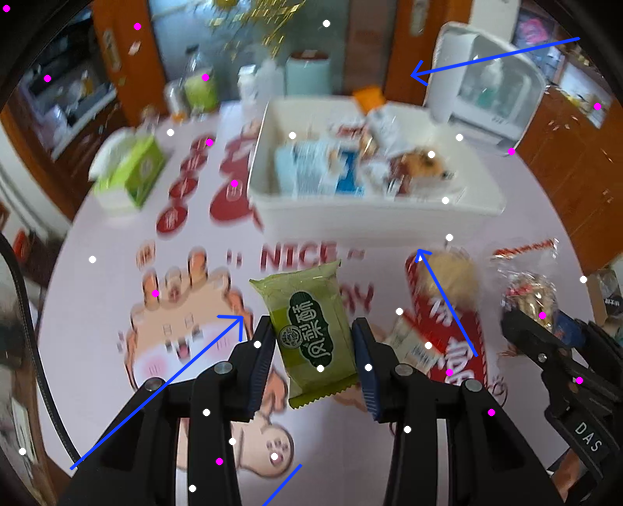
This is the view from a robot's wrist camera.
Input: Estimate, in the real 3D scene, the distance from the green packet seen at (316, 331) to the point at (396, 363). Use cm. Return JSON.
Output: {"estimate_cm": 4.2}
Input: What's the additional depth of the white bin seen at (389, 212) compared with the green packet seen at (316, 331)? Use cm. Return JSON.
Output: {"estimate_cm": 12.5}
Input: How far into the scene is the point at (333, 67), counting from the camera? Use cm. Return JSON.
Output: {"estimate_cm": 47.5}
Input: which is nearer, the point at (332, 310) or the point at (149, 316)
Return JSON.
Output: {"estimate": "point at (332, 310)"}
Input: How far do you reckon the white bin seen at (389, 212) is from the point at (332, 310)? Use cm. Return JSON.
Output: {"estimate_cm": 16.1}
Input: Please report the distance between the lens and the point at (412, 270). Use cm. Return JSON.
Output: {"estimate_cm": 27.8}
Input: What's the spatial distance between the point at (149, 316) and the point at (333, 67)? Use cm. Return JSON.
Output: {"estimate_cm": 68.2}
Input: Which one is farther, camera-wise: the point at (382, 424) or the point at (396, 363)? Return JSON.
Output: {"estimate": "point at (382, 424)"}
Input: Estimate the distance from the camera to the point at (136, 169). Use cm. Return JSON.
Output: {"estimate_cm": 29.9}
